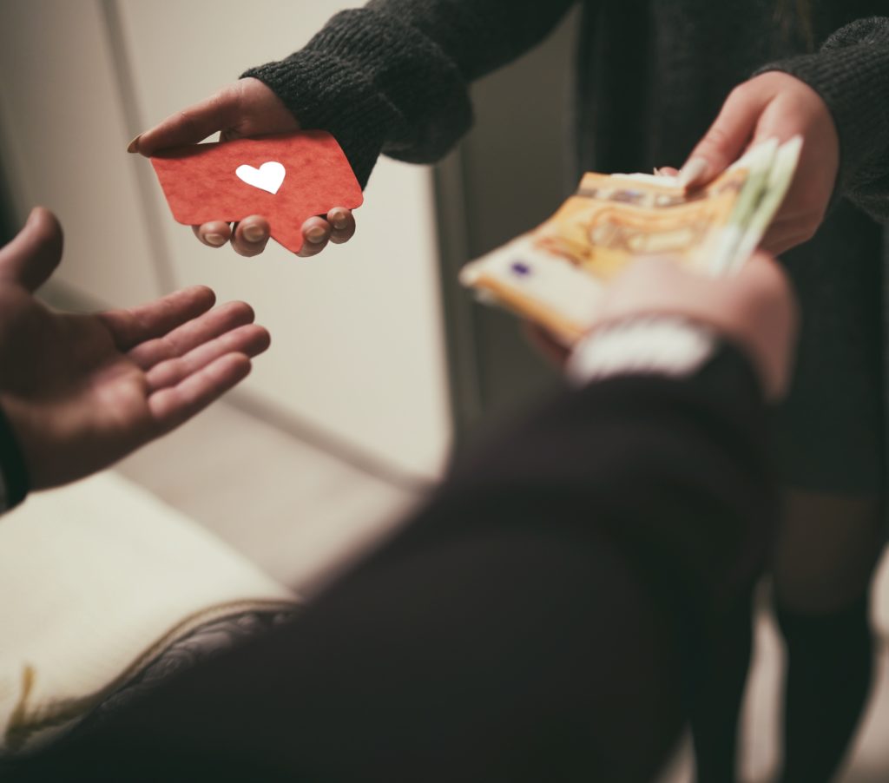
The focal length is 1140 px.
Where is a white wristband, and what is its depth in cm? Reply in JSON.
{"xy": [642, 348], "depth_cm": 41.5}
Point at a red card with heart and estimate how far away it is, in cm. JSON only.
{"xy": [260, 180], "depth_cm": 62.1}
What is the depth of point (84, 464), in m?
0.521
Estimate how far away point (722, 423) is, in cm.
39.3
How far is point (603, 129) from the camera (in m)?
0.779
